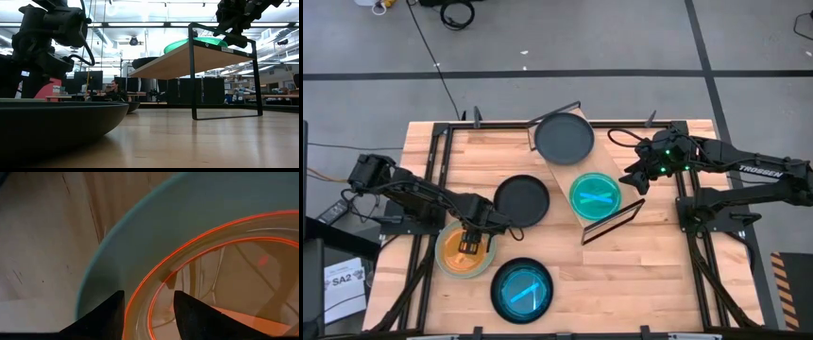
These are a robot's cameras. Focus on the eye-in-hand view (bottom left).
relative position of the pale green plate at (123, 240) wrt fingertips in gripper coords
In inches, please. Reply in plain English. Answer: Go 0.7 in left, 1.4 in up and 0.4 in forward.
